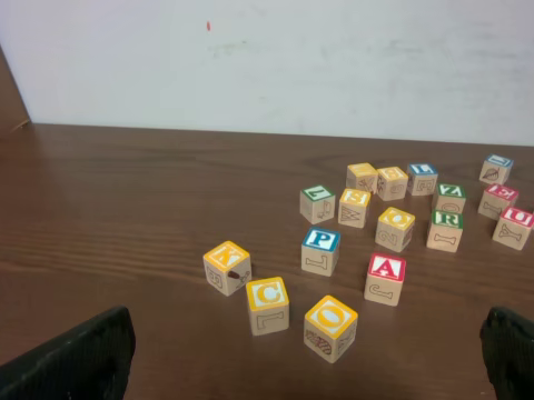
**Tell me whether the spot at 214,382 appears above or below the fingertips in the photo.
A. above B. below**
B.

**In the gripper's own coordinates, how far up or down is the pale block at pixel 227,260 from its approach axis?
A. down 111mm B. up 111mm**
A.

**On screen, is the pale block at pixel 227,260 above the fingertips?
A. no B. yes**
B.

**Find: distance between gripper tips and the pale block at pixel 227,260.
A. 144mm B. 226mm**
B.

